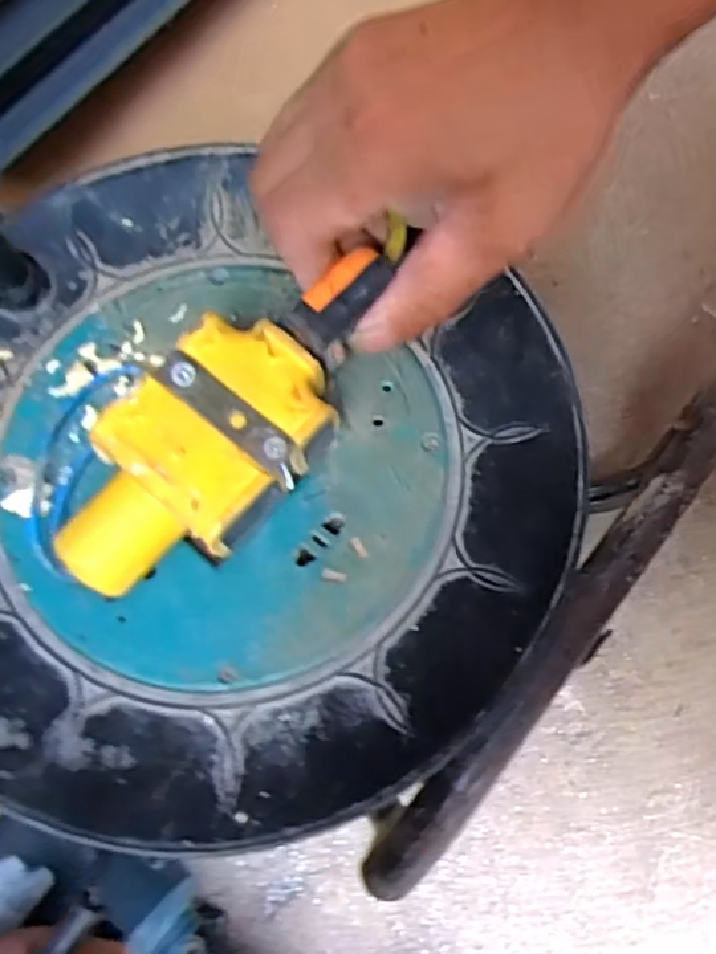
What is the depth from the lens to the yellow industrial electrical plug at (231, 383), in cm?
29.1
